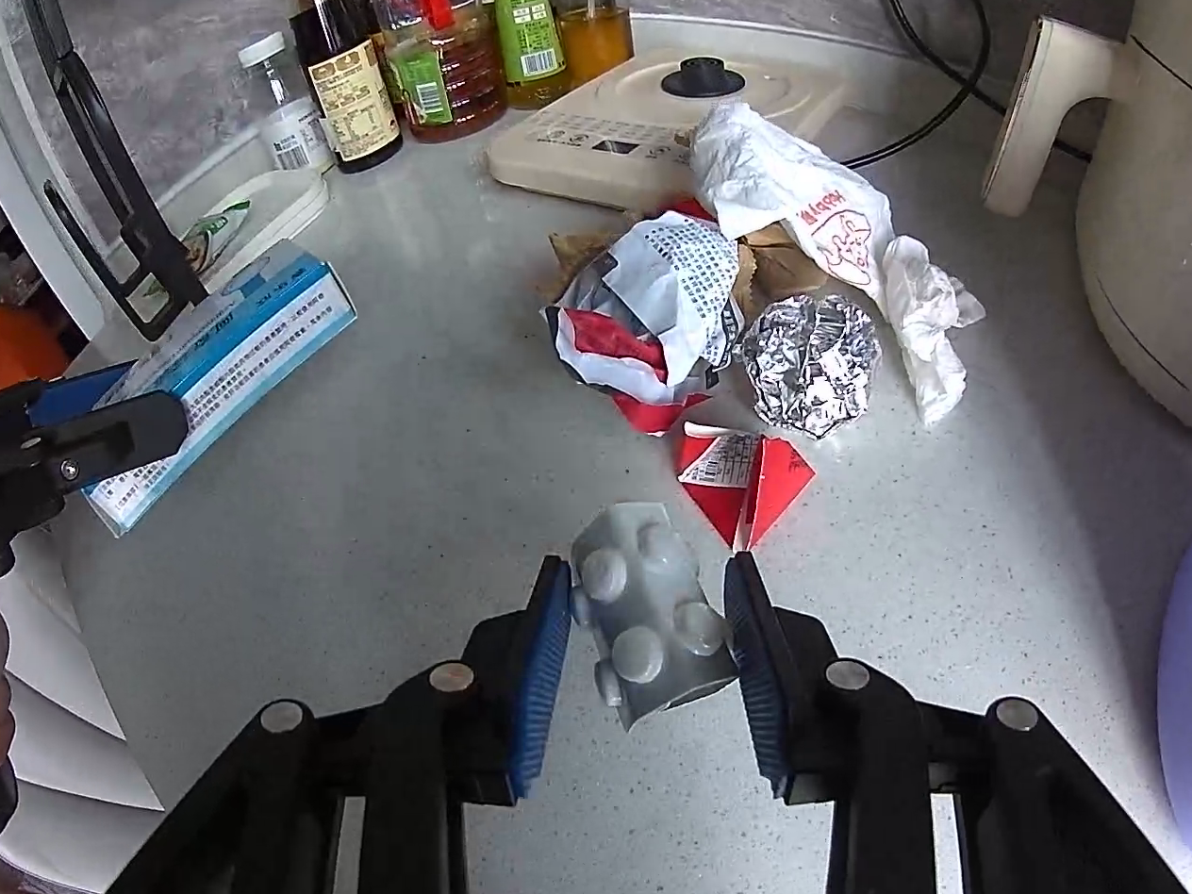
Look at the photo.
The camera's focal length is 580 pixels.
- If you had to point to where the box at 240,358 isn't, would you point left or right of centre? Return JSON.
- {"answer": "right"}
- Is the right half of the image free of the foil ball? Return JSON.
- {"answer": "no"}
